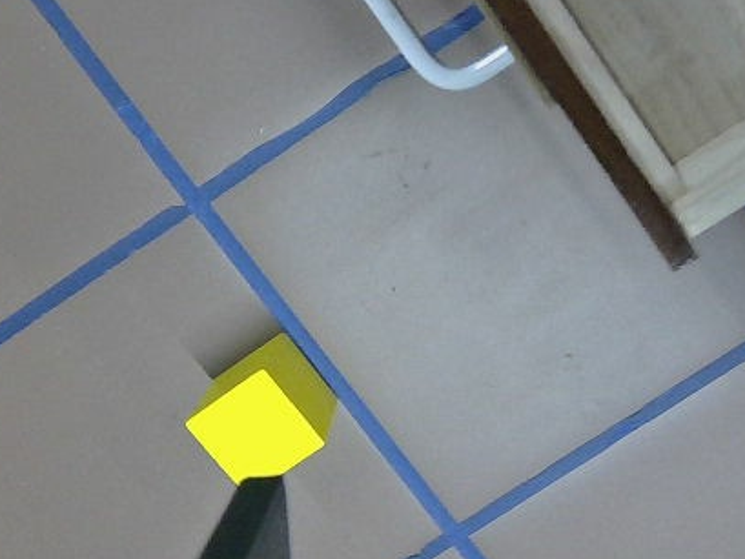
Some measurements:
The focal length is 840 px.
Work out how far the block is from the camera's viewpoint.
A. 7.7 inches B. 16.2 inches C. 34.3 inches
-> B
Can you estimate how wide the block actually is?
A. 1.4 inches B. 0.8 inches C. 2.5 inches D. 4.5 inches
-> C
